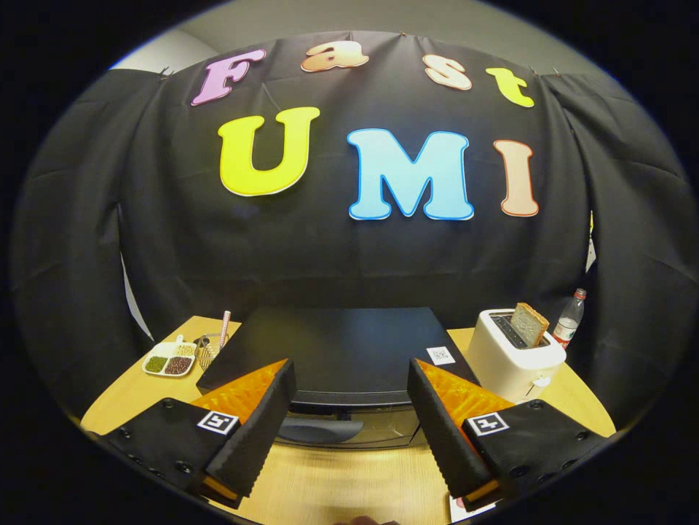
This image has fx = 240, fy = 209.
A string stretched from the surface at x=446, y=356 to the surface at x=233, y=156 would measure 772 mm.
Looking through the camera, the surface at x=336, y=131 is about 567 mm away.
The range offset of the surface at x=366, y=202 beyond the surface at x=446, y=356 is 341 mm.
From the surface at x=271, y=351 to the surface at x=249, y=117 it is 744 mm.
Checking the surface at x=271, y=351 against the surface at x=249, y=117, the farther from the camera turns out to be the surface at x=249, y=117.
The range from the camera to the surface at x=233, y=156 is 579 mm.
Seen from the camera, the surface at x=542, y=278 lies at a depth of 654 mm.
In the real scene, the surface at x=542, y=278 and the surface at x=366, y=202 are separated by 726 mm, point to point.
